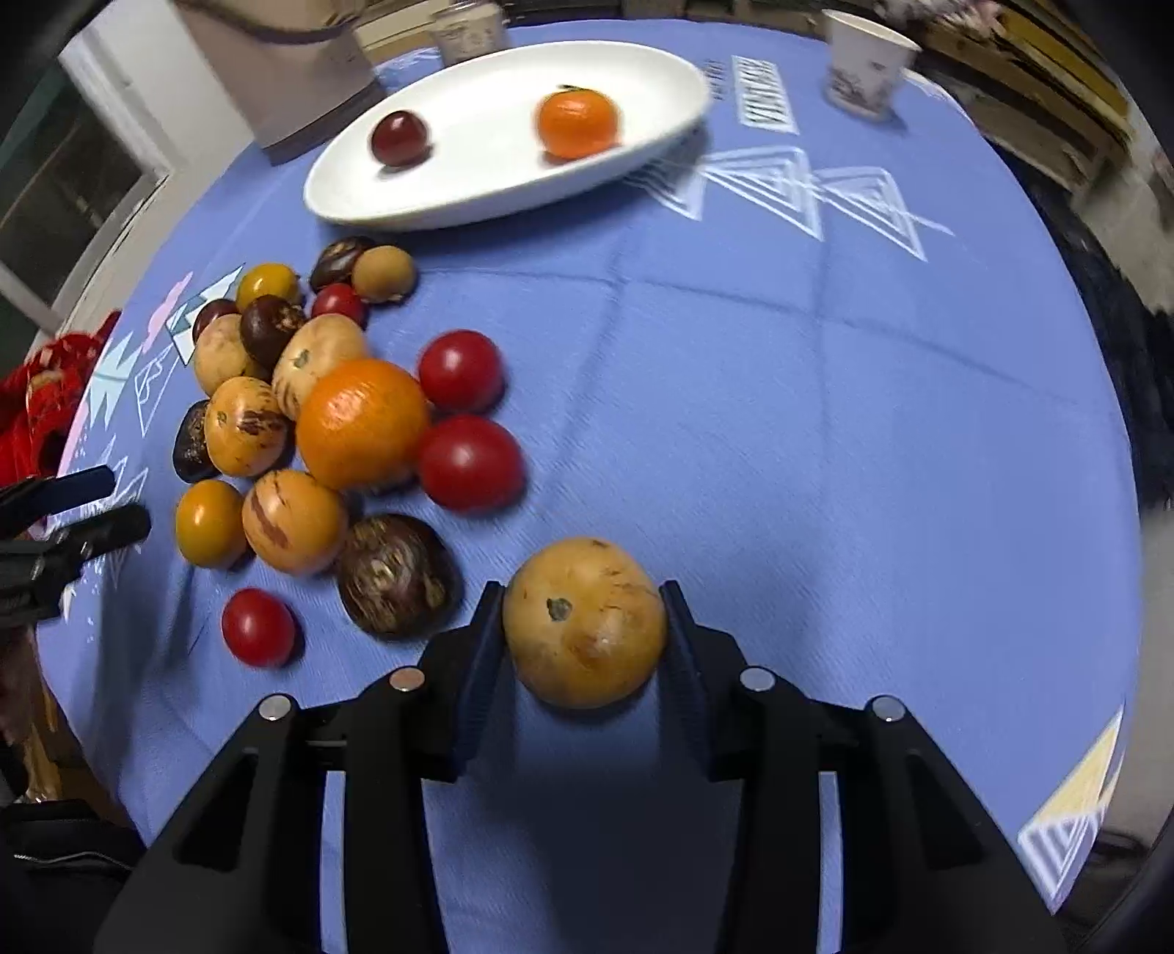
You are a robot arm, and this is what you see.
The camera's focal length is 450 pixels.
What is the distance between the tangerine located at column 577, row 122 and the white oval plate located at column 469, row 197, measured point to point?
a: 12.4 cm b: 20.0 cm c: 7.7 cm
Answer: c
I need the width of the speckled tan fruit located at column 585, row 623.
a: 3.9 cm b: 18.4 cm c: 40.1 cm d: 8.4 cm
Answer: a
Which has the lower depth value, the plum located at column 398, row 138 or the tangerine located at column 577, row 122?
a: the plum b: the tangerine
Answer: b
Is the speckled tan fruit located at column 585, row 623 farther from the camera than the white oval plate located at column 469, row 197, or is it the other way around?
a: the speckled tan fruit b: the white oval plate
Answer: b
